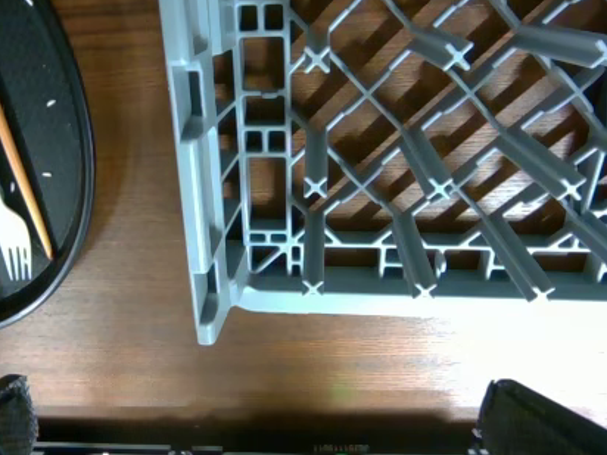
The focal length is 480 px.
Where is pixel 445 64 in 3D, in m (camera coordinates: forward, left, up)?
(0.191, -0.055, 0.063)

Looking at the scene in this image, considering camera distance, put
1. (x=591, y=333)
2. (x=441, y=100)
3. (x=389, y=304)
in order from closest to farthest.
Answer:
(x=441, y=100) → (x=389, y=304) → (x=591, y=333)

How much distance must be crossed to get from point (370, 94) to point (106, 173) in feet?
0.589

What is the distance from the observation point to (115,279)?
13.83 inches

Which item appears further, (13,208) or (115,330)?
(115,330)

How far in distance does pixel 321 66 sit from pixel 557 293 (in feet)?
0.663

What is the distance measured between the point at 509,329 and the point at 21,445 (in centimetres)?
34.1

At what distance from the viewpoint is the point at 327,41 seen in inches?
10.03

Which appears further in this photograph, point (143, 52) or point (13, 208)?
point (13, 208)

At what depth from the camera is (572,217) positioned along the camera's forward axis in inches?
11.75

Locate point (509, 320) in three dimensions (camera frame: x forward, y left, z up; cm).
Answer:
(35.5, -14.6, -6.6)

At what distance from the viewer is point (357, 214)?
32.0cm

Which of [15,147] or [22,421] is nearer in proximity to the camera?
[22,421]

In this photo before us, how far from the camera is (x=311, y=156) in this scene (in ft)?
0.805

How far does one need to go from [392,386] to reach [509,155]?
0.690 ft

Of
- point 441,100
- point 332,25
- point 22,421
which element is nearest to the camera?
point 22,421

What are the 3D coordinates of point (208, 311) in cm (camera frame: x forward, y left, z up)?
(24.5, 5.0, -4.4)

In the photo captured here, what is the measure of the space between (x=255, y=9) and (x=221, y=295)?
15.5 centimetres

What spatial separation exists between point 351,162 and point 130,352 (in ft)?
0.782

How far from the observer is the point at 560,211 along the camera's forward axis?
1.026 ft

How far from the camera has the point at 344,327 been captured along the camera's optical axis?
0.363 m

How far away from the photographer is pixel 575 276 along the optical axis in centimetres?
32.7

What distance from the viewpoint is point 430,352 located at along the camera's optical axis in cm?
37.1
